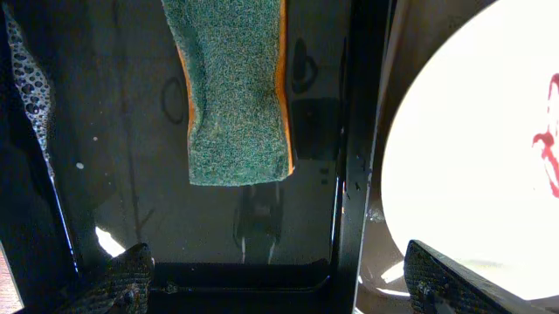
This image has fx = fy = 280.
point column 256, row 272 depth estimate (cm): 19.5
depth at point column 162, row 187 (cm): 17.5
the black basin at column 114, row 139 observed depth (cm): 16.5
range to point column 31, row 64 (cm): 15.2
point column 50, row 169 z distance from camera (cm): 16.6
